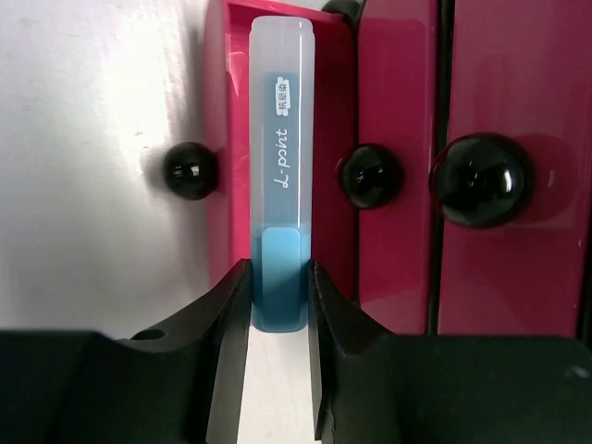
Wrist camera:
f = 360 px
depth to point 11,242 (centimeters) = 18.7
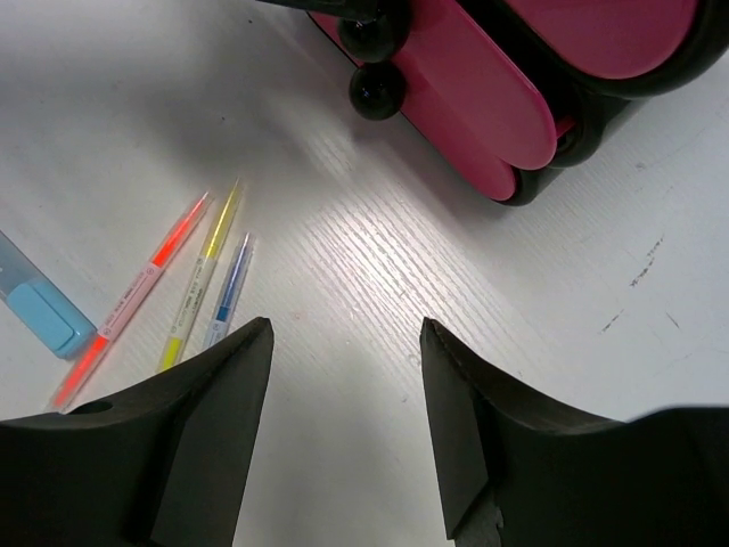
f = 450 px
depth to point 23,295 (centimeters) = 23.9
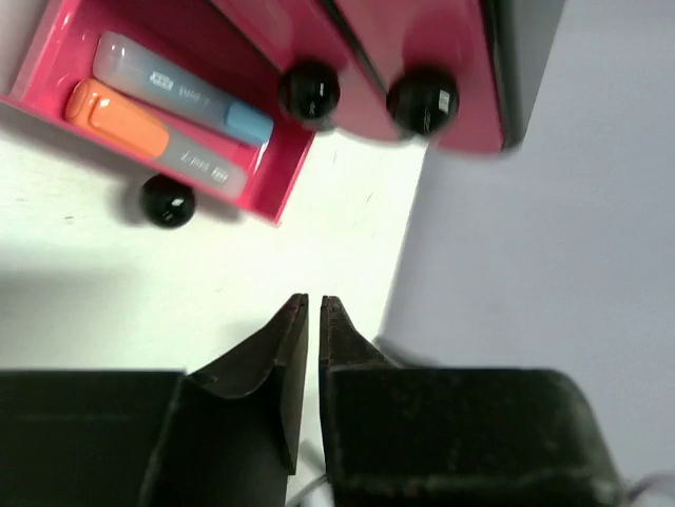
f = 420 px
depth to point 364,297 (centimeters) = 55.6
